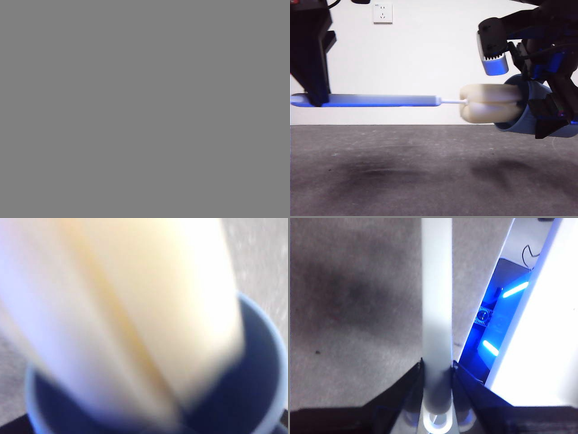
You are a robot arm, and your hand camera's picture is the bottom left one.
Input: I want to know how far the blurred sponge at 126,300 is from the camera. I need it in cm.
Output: 7.7 centimeters
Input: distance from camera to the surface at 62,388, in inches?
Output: 3.5 inches
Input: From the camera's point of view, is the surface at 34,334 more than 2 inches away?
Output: Yes
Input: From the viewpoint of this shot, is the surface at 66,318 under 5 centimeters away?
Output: No
